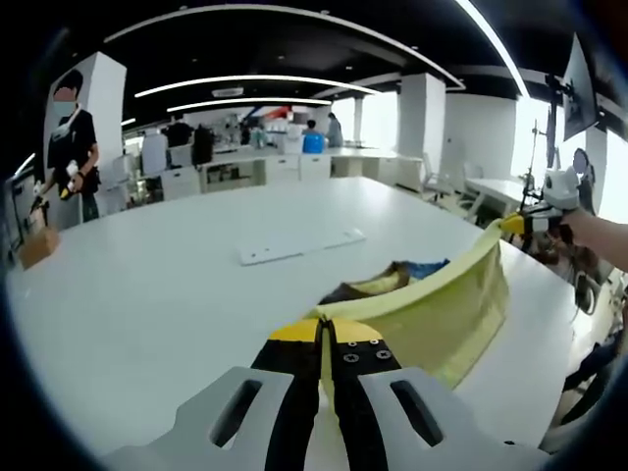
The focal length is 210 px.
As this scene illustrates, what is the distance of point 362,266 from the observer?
395 millimetres

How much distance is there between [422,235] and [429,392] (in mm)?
525

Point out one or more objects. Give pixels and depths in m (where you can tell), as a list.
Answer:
- flat white template [299, 245]: 0.455 m
- pale yellow garment [446, 313]
- white table [177, 294]: 0.285 m

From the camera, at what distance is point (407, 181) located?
3270mm

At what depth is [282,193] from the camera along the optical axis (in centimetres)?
80.3

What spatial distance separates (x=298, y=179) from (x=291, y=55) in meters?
2.973

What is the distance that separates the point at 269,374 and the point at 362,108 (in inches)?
254.01

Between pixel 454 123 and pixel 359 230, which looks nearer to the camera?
pixel 359 230

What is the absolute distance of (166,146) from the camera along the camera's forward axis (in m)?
1.577

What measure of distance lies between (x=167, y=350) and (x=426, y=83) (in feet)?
14.931

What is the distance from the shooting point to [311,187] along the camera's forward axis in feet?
2.901

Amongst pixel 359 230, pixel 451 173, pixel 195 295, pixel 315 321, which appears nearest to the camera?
pixel 315 321

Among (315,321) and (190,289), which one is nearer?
(315,321)

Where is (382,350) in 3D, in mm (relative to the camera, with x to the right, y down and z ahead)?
(25, 50, 76)

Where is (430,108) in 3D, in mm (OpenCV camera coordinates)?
(2081, -2417, 3126)

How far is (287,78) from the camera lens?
3982 millimetres

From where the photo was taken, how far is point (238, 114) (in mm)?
5124

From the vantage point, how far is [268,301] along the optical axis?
303 mm
